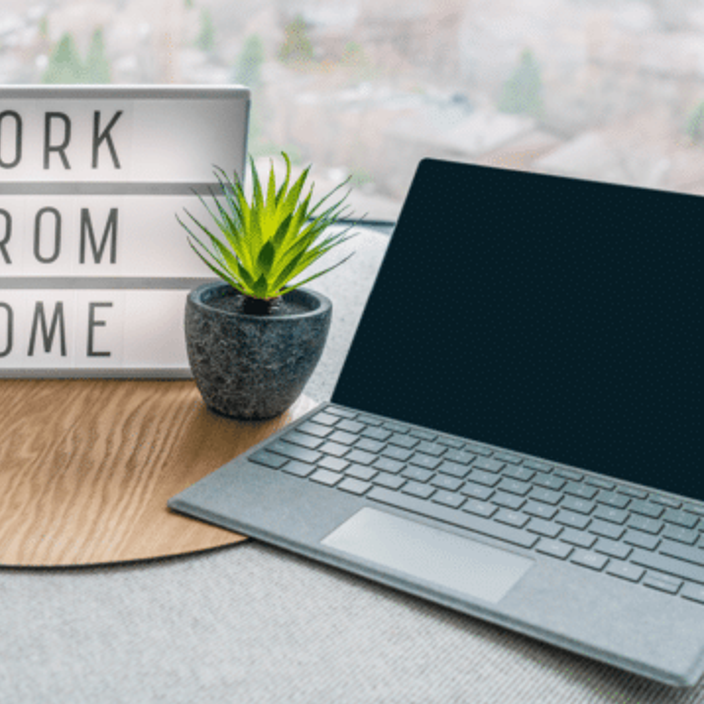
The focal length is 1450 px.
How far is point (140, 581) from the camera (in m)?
0.751
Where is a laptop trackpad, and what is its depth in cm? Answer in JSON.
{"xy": [429, 553], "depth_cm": 77.4}
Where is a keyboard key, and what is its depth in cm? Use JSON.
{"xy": [455, 518], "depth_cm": 80.7}
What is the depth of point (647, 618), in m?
0.725
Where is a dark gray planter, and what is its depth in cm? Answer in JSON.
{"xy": [254, 349], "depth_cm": 91.1}
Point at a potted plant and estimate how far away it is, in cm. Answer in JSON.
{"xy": [260, 293], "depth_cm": 91.9}
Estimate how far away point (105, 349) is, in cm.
100.3
